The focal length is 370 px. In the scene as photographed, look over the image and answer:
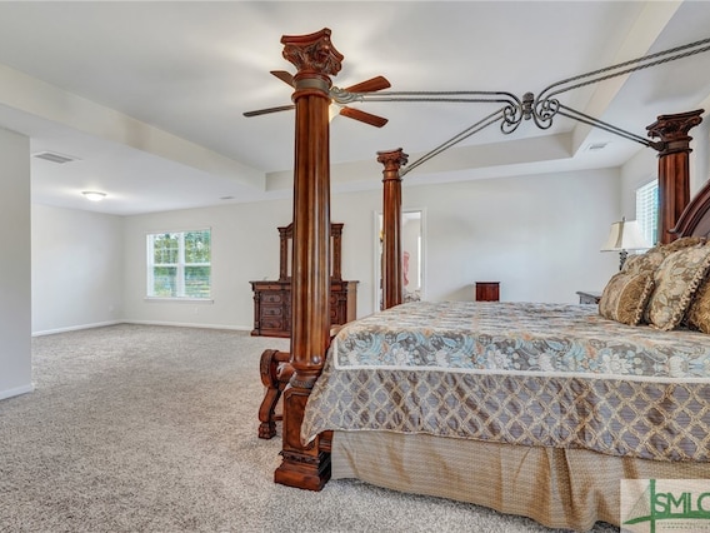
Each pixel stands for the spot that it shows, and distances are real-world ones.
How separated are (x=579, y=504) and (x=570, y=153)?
151 inches

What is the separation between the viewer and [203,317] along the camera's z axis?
7.13 meters

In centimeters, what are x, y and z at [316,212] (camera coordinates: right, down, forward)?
(-18, -26, 180)

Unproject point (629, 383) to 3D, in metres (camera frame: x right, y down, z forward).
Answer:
(1.02, 0.44, 1.41)

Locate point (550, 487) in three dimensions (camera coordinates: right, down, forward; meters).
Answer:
(0.77, 0.87, 1.48)

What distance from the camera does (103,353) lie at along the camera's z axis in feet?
15.9

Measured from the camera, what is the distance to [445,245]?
211 inches

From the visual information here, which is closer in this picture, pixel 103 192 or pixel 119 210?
pixel 103 192

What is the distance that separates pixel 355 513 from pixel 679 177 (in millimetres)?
3119

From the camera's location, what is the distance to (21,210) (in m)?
3.32

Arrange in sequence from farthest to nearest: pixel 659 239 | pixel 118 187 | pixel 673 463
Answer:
pixel 118 187 > pixel 659 239 > pixel 673 463

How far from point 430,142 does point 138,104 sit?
3064 millimetres

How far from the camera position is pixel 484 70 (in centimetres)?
286

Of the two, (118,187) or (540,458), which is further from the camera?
(118,187)

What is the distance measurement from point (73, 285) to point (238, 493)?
7.03 m

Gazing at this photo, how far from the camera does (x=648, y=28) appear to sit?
6.99 feet

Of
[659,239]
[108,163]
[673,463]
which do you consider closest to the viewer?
[673,463]

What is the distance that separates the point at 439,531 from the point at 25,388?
12.2 feet

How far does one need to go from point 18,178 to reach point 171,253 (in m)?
4.37

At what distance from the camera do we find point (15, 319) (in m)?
3.27

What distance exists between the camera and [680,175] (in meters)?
2.75

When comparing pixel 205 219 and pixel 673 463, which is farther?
pixel 205 219

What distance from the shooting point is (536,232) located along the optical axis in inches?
196
